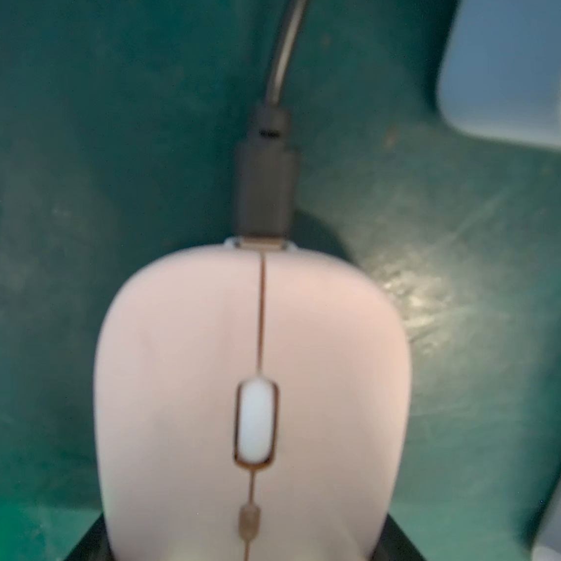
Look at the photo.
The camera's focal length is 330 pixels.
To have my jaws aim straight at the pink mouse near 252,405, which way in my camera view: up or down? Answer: Up
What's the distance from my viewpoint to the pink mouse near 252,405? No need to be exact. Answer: About 6 cm
